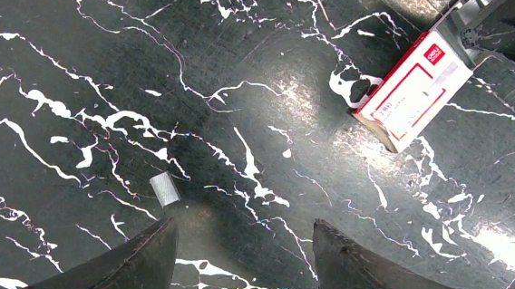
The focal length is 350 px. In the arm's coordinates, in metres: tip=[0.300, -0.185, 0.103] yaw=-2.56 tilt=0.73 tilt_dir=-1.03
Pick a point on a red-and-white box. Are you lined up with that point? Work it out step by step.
Red-and-white box: at (431, 72)
Where the gripper would land, going straight down: (239, 191)
Gap right in the picture ≈ 0.118 m
Gap up in the picture ≈ 0.079 m
Picture right, in the arm's axes = (cos(yaw), sin(yaw)) = (cos(-2.56), sin(-2.56)) = (-0.836, -0.549)
Picture up, in the arm's axes = (-sin(yaw), cos(yaw)) = (0.549, -0.836)
Move = gap right × picture right + gap up × picture up = 0.118 × (-0.836, -0.549) + 0.079 × (0.549, -0.836) = (-0.055, -0.131) m
New position = tip + move = (0.300, -0.185) + (-0.055, -0.131) = (0.245, -0.316) m
Length of the move = √((-0.055)² + (-0.131)²) = 0.142 m
Lined up (within 0.02 m)? 0.142 ≥ 0.02, so no
